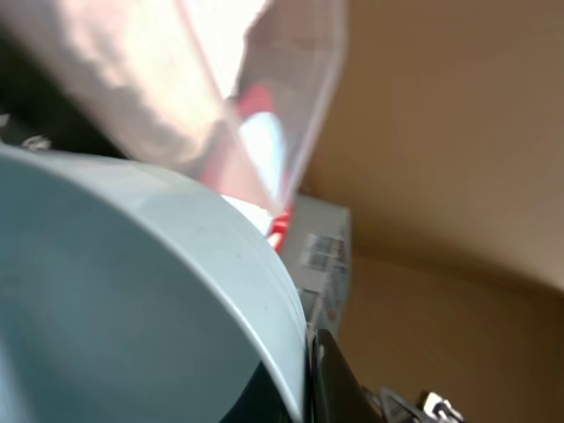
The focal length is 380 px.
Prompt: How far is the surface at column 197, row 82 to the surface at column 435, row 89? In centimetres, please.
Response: Approximately 38.1cm.

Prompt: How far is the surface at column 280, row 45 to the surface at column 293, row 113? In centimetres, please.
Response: Approximately 8.2cm.

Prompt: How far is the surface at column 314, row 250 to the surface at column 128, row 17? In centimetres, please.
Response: Approximately 47.7cm.

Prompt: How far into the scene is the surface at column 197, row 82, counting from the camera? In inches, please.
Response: Estimated at 11.2in.

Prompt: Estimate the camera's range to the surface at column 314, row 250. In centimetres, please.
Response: That's 63.2cm.

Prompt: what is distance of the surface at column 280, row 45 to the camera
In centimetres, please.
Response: Somewhere near 35.6cm.

